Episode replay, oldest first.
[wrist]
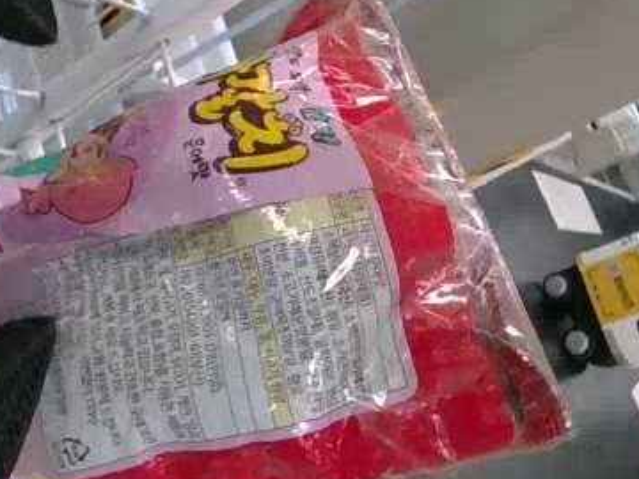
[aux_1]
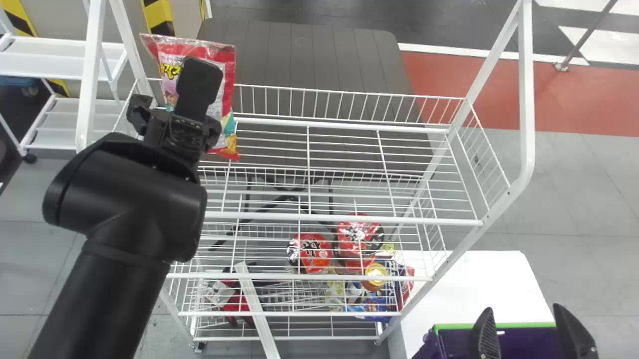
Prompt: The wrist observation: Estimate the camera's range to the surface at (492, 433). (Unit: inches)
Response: 7.0

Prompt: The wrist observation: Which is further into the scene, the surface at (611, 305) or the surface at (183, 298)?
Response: surface at (611, 305)

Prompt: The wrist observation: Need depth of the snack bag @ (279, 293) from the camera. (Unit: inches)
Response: 7.2

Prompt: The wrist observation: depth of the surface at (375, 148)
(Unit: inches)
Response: 7.8

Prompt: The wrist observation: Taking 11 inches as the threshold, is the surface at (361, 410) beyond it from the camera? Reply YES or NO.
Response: NO

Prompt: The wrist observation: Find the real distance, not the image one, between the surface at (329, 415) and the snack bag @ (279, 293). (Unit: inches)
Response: 1.3

